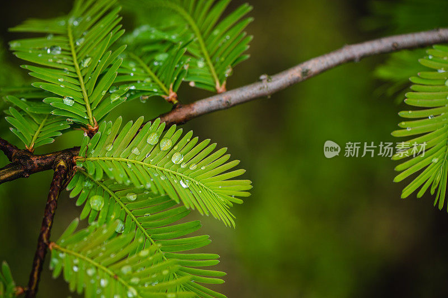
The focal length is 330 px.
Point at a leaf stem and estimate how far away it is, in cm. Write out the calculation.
Location: (79, 75)
Opposite edges: (68, 24), (93, 125)
Size in pixels = √((93 − 68)² + (125 − 24)²) = 104 px
Actual size ≈ 3.9 cm
Depth = focal length × actual size ÷ size in pixels = 330 × 3.9 ÷ 104 = 12.4 cm
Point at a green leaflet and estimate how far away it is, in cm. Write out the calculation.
Location: (166, 166)
Opposite edges: (84, 139), (248, 192)
Size in pixels = √((248 − 84)² + (192 − 139)²) = 172 px
Actual size ≈ 6.1 cm
Depth = focal length × actual size ÷ size in pixels = 330 × 6.1 ÷ 172 = 11.7 cm
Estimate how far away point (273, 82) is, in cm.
15.4
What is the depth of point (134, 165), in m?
0.12
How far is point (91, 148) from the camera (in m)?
0.12
